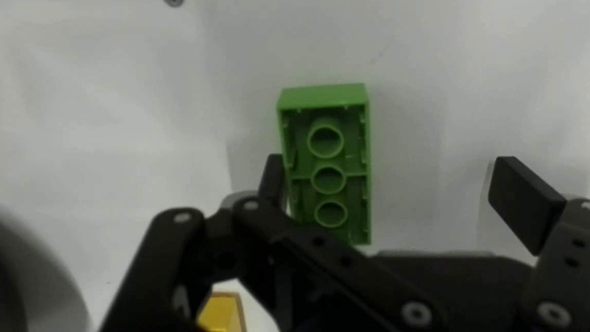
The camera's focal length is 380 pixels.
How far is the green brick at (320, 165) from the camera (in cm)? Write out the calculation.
True span ~ 3.2 cm
Endpoints: (285, 168), (370, 163)
Span in pixels = sqrt((370 - 285)**2 + (168 - 163)**2) = 85 px
Depth = focal length * true span / span in pixels = 380 * 3.2 / 85 = 14.3 cm
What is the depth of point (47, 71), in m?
0.15
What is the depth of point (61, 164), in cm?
17.3
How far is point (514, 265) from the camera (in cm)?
9.3
